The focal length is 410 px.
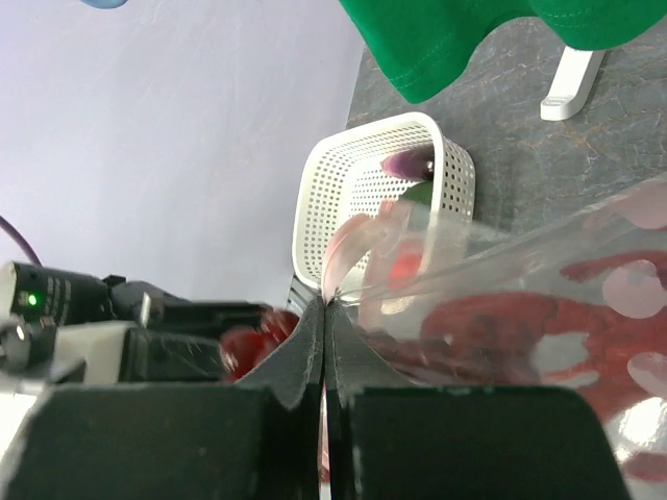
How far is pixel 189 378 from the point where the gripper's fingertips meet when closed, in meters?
0.114

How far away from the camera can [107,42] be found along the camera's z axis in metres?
0.642

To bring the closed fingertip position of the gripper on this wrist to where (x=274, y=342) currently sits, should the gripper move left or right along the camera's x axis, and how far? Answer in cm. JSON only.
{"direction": "left", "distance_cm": 3.3}

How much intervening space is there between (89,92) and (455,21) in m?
0.661

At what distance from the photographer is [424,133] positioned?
0.506 metres

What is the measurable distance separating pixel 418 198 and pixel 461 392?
0.469 m

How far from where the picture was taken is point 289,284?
0.924 metres

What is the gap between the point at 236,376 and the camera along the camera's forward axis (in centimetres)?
22.5

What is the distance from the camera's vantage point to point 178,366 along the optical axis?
8.54 inches

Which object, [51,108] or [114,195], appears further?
[114,195]

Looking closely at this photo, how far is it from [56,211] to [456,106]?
0.649 metres

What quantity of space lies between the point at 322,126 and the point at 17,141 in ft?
1.728

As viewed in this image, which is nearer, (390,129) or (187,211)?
(390,129)

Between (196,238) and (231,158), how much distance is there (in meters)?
0.169

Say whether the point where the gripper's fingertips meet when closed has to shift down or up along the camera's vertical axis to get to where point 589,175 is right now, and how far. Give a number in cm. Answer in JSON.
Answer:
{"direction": "up", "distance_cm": 9.1}

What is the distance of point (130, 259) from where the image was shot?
29.57 inches

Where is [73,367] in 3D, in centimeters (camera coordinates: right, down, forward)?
(-12.7, 5.7, 19.9)

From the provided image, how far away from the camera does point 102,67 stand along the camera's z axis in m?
0.648

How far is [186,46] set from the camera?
27.36 inches

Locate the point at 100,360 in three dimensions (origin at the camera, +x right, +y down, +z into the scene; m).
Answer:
(-0.121, 0.058, 0.212)

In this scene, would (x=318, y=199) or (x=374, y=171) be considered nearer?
(x=374, y=171)

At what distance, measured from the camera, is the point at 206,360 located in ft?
0.736

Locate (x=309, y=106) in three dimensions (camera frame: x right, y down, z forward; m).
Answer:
(-0.046, -0.294, 0.827)

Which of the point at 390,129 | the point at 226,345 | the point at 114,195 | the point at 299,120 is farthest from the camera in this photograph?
the point at 299,120

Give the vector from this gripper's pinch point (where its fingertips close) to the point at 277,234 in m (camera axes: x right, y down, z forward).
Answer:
(-0.114, -0.056, 0.727)

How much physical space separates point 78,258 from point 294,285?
0.420m

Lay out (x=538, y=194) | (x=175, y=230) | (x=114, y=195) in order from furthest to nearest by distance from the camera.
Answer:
(x=175, y=230)
(x=114, y=195)
(x=538, y=194)
